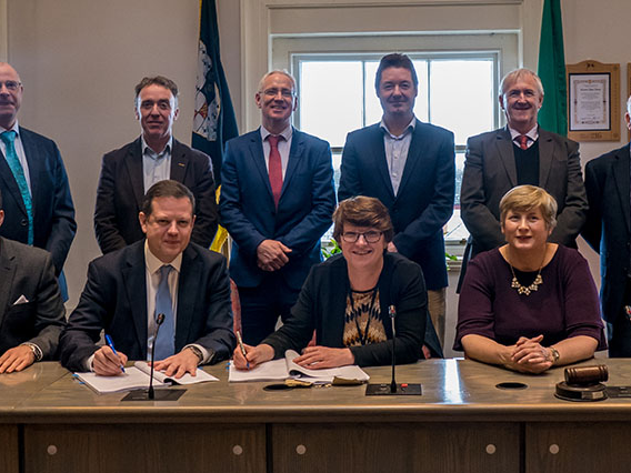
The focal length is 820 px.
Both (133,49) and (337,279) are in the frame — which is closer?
(337,279)

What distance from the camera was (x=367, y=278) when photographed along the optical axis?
262 centimetres

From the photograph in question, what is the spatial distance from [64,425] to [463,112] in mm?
3126

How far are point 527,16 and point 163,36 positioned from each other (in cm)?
196

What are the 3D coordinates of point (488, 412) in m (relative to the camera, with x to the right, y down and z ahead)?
(0.40, 0.40, 1.85)

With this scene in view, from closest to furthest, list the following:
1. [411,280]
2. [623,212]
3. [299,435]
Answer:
[299,435], [411,280], [623,212]

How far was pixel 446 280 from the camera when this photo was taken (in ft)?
11.0

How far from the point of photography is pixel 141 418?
6.30 ft

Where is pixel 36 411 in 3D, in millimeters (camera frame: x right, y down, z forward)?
(-648, 407, 1938)

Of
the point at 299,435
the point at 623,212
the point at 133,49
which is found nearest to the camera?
the point at 299,435

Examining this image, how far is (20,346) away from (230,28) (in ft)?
7.90

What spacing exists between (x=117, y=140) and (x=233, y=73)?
746 mm

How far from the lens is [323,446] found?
1903 millimetres

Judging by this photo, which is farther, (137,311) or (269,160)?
(269,160)

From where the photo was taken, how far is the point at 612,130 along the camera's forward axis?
13.9 ft

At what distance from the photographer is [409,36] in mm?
4445

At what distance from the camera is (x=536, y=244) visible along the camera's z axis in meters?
2.54

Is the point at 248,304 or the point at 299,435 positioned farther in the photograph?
the point at 248,304

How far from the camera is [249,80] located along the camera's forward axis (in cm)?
443

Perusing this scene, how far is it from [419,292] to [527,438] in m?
0.80

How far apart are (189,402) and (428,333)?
1043 mm

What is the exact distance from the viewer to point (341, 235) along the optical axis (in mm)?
2599

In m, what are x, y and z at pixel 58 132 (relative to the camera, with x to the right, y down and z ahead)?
(-1.40, -0.57, 4.56)
